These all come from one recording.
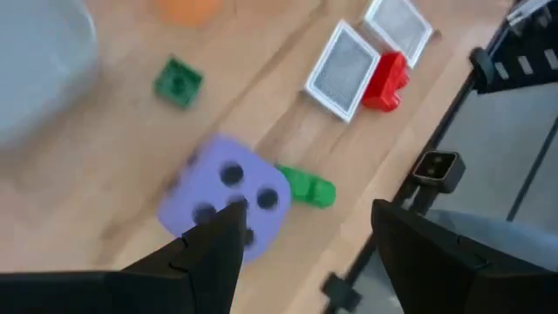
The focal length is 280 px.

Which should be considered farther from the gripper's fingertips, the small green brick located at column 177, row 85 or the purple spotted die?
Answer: The small green brick
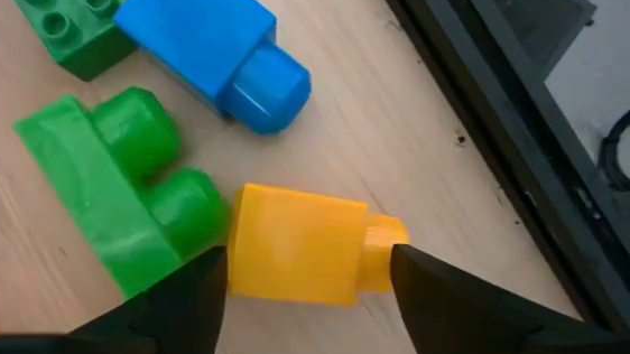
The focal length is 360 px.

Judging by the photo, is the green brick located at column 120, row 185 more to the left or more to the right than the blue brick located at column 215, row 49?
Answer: Left
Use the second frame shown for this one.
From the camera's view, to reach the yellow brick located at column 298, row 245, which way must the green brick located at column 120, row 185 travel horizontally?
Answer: Right
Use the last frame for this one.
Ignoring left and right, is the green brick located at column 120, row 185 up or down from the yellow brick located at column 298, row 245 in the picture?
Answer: Up
